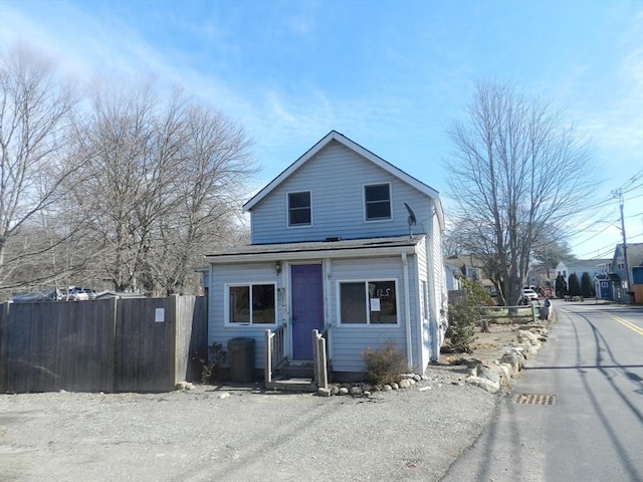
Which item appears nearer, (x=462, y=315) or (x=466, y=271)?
(x=462, y=315)

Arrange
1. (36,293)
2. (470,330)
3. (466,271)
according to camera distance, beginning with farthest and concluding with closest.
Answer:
(466,271)
(470,330)
(36,293)

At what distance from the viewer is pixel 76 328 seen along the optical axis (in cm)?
1069

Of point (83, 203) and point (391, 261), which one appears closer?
point (391, 261)

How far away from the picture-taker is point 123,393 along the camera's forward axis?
33.6 ft

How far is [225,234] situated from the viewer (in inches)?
979

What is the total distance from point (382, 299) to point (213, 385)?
14.7ft

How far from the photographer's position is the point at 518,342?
16094 mm

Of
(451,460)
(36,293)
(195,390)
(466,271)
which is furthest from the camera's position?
(466,271)

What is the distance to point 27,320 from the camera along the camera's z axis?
10.8 m

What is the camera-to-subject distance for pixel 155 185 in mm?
20188

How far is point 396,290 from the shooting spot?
10.9 meters

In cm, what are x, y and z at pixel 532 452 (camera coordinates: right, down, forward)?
(268, 268, 579)

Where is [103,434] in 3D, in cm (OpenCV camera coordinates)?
(-327, 291, 687)

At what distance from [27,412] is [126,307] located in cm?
289

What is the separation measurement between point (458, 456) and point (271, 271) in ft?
23.6

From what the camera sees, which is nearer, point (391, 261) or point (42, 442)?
point (42, 442)

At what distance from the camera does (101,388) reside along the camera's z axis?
34.2 feet

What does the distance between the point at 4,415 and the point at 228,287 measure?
5473mm

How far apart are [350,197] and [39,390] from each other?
959cm

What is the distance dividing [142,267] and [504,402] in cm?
1664

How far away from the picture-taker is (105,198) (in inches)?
649

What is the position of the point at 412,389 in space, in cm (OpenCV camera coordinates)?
(190, 309, 952)
